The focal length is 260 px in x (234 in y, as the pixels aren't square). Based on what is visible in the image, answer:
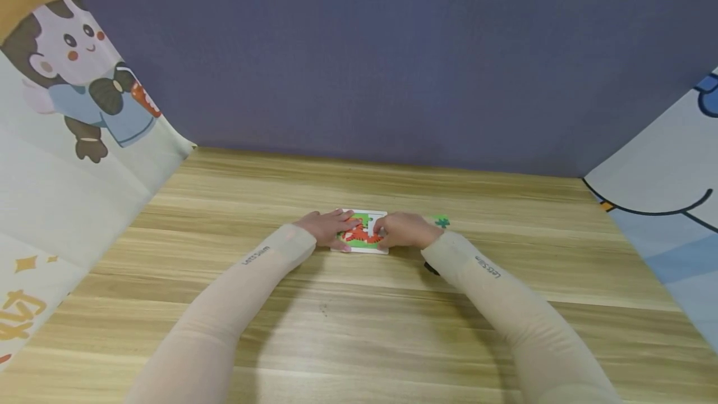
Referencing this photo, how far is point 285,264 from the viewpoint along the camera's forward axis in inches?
14.20

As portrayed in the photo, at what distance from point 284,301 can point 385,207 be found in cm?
28.5

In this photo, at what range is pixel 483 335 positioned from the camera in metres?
0.398

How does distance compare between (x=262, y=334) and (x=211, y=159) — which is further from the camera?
(x=211, y=159)

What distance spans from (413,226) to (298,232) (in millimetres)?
180

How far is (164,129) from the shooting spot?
1.902 ft

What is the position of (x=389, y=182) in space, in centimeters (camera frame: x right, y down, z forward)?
(7.9, -5.3, 61.8)

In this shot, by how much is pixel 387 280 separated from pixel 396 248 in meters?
0.069

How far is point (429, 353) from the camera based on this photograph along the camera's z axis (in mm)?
377

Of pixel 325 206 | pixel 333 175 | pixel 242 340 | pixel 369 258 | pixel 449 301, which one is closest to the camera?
pixel 242 340

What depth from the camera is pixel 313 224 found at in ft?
1.446

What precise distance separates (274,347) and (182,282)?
19.9 cm

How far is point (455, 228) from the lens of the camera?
0.540 metres

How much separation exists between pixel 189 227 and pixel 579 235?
30.46 inches

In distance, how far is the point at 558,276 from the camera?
472 millimetres

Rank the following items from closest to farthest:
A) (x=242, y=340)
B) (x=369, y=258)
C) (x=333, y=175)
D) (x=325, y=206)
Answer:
(x=242, y=340)
(x=369, y=258)
(x=325, y=206)
(x=333, y=175)

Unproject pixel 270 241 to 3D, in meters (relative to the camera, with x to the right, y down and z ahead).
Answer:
(-0.122, 0.062, 0.374)

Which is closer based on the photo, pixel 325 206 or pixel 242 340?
pixel 242 340

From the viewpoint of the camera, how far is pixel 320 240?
440mm

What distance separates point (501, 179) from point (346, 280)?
1.556 feet

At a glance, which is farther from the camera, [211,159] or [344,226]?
[211,159]

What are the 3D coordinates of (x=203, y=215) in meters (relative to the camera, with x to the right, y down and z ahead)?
(-0.305, 0.030, 0.522)

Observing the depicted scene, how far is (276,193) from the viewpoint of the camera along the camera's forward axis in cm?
58.3
